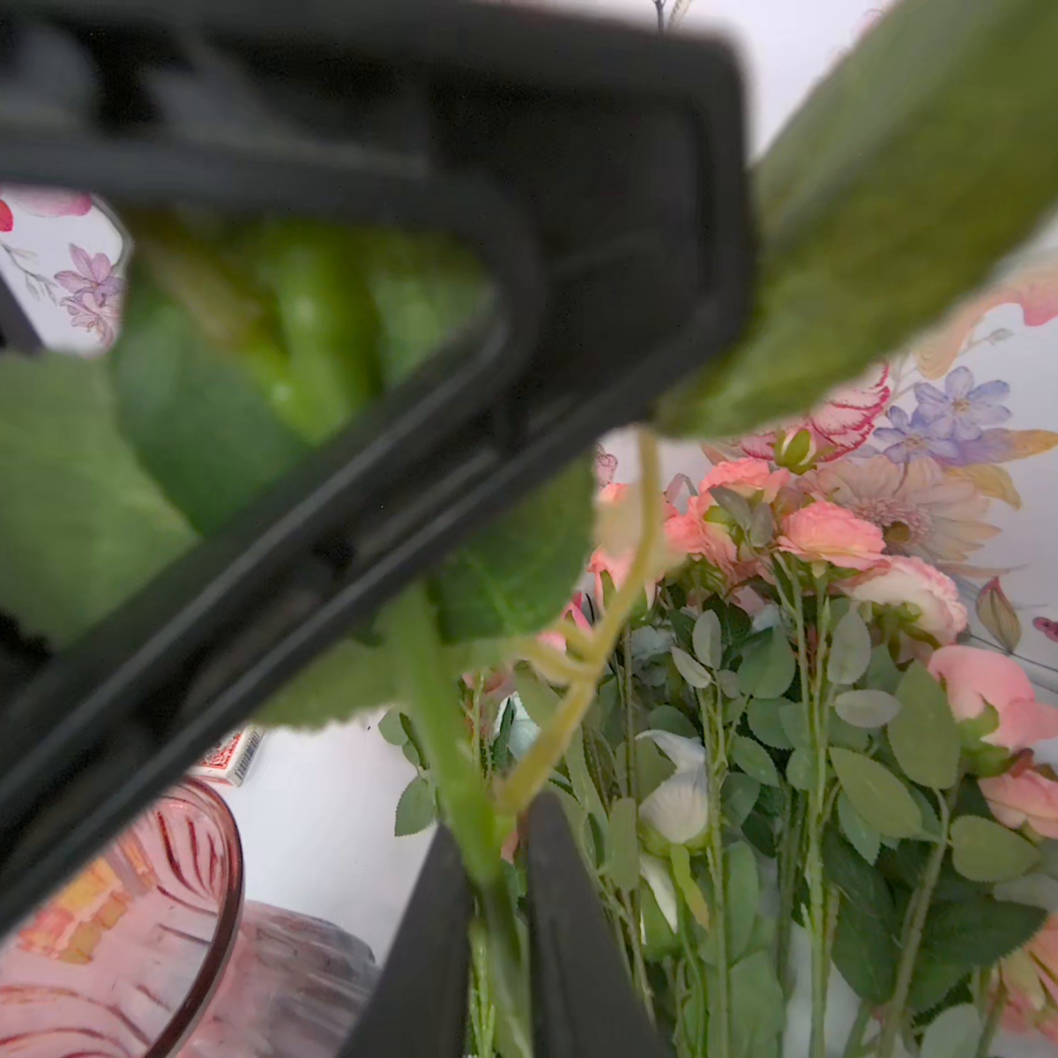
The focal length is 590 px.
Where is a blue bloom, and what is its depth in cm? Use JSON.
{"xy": [964, 406], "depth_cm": 36.9}
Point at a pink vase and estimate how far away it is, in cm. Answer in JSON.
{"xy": [146, 967], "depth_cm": 21.1}
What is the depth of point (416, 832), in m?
0.41
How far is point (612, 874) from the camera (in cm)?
30.5
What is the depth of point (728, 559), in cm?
41.6
